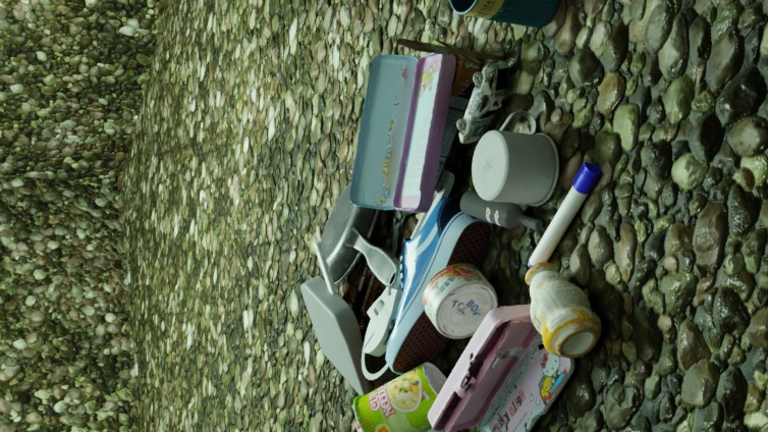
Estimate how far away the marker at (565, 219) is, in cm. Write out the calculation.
Edges: (594, 163), (528, 268)
True span across the view: about 13.5 cm
Span in pixels = sqrt((594 - 528)^2 + (268 - 163)^2) = 124 px
Focal length: about 930 px
Depth = focal length * true span / span in pixels = 930 * 13.5 / 124 = 101.2 cm
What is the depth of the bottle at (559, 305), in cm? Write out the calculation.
Edges: (536, 265), (582, 356)
True span across the view: about 10.6 cm
Span in pixels = sqrt((582 - 536)^2 + (356 - 265)^2) = 102 px
Depth = focal length * true span / span in pixels = 930 * 10.6 / 102 = 96.6 cm
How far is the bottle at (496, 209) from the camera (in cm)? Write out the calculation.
Edges: (460, 201), (541, 226)
True span across the view: about 10.0 cm
Span in pixels = sqrt((541 - 460)^2 + (226 - 201)^2) = 85 px
Depth = focal length * true span / span in pixels = 930 * 10.0 / 85 = 109.4 cm
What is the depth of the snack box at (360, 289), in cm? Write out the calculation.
Edges: (360, 254), (361, 335)
True span across the view: about 12.9 cm
Span in pixels = sqrt((361 - 360)^2 + (335 - 254)^2) = 81 px
Depth = focal length * true span / span in pixels = 930 * 12.9 / 81 = 148.1 cm
